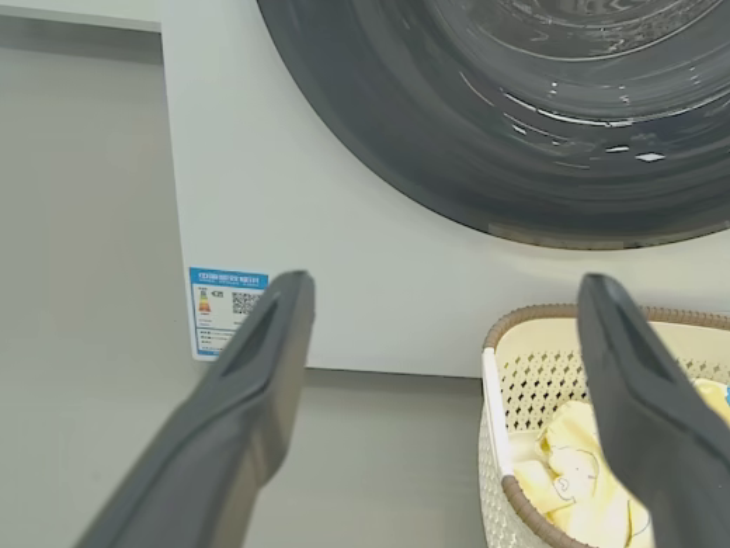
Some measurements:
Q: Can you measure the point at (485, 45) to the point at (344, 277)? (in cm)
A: About 22.7 centimetres
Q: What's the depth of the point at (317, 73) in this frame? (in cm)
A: About 43.2 centimetres
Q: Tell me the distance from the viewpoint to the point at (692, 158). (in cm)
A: About 45.9 centimetres
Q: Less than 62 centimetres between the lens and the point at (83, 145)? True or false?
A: False
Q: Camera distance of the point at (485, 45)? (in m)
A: About 0.462 metres
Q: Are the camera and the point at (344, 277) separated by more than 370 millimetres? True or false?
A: True
